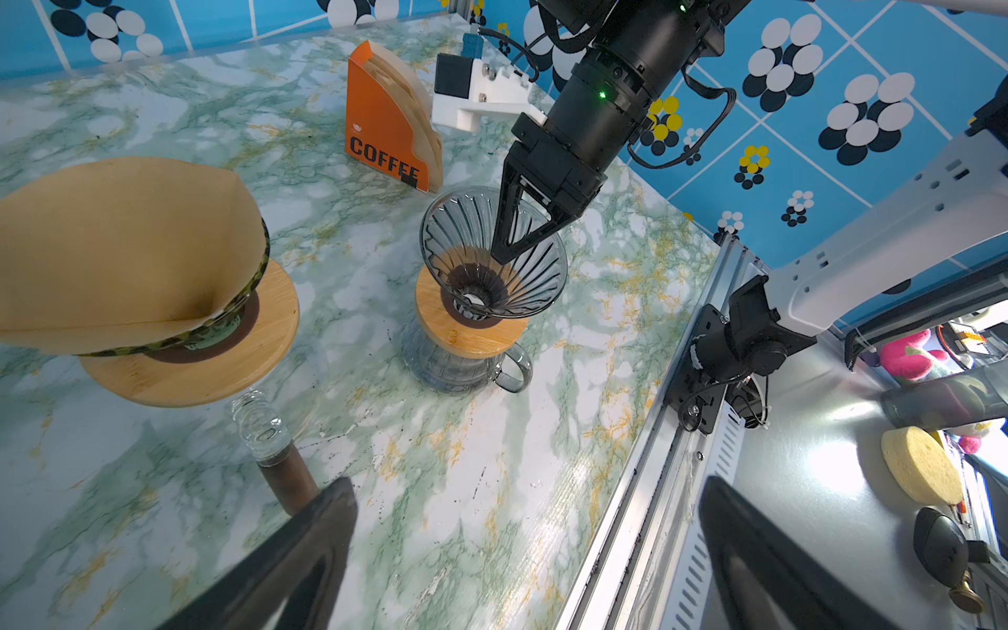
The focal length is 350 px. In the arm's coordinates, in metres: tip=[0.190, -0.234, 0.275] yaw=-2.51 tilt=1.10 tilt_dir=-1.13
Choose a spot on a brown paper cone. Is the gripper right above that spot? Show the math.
Brown paper cone: at (126, 234)
Going straight down, the gripper lands at: (412, 532)
Error right in the picture: about -0.178 m
Error up in the picture: about 0.111 m
Picture right, in the arm's axes = (cos(yaw), sin(yaw)) = (cos(-2.51), sin(-2.51)) = (-0.807, -0.590)
Picture up, in the arm's axes = (-sin(yaw), cos(yaw)) = (0.590, -0.807)
Move = error right * picture right + error up * picture up = -0.178 * (-0.807, -0.590) + 0.111 * (0.590, -0.807) = (0.209, 0.015) m
Target = tip + move = (0.190, -0.234) + (0.209, 0.015) = (0.399, -0.219) m
Distance to move = sqrt(0.209^2 + 0.015^2) = 0.210 m
Lined up (within 0.02 m)? 0.210 >= 0.02, so no
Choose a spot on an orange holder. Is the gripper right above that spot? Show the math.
Orange holder: at (376, 125)
Going straight down, the gripper lands at: (412, 532)
Error right in the picture: about -0.115 m
Error up in the picture: about 0.376 m
Picture right, in the arm's axes = (cos(yaw), sin(yaw)) = (cos(-2.51), sin(-2.51)) = (-0.807, -0.590)
Picture up, in the arm's axes = (-sin(yaw), cos(yaw)) = (0.590, -0.807)
Move = error right * picture right + error up * picture up = -0.115 * (-0.807, -0.590) + 0.376 * (0.590, -0.807) = (0.315, -0.236) m
Target = tip + move = (0.190, -0.234) + (0.315, -0.236) = (0.505, -0.470) m
Distance to move = sqrt(0.315^2 + (-0.236)^2) = 0.394 m
Lined up (within 0.02 m)? 0.394 >= 0.02, so no
